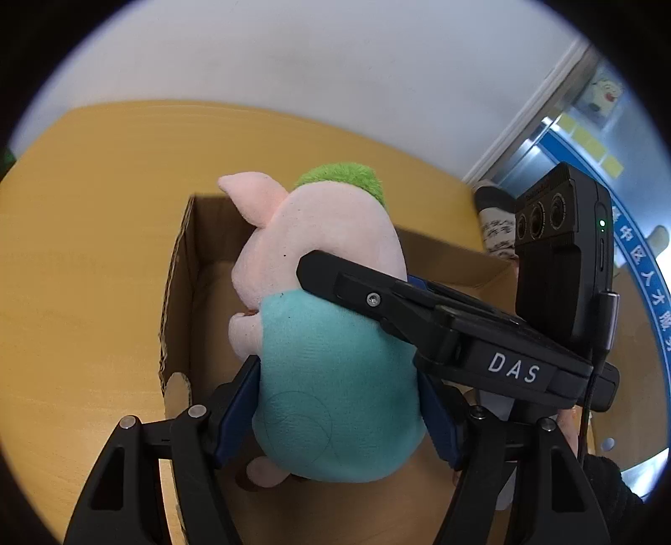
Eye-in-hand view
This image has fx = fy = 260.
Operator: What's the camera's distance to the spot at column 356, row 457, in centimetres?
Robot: about 9.0 cm
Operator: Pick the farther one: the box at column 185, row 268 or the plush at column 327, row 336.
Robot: the box
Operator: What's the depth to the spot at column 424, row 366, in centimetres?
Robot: about 6.7 cm
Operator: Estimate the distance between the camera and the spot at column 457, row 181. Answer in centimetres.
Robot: about 79.2 cm
